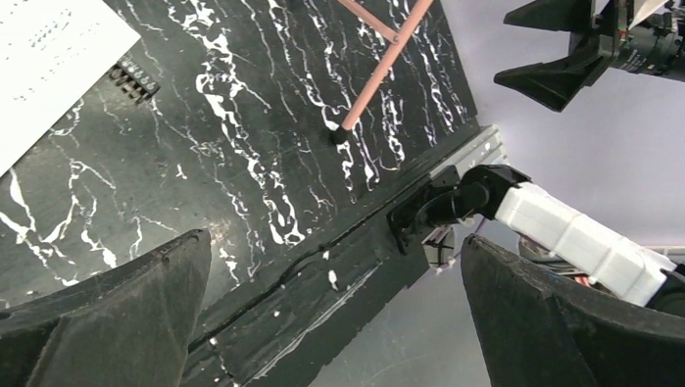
Q1. Kindly provide the distance between point [518, 72] and point [279, 326]. (in millimeters) Tell me briefly.
A1. They're about 384 mm apart.

Q2. Tell me how much more distant point [329, 81] is than point [30, 189]. (in millimeters) Tell me briefly.
A2. Roughly 235 mm.

Q3. How far from the camera would you say point [300, 260] is? (in millimeters) Tell me briefly.
A3. It's about 508 mm away.

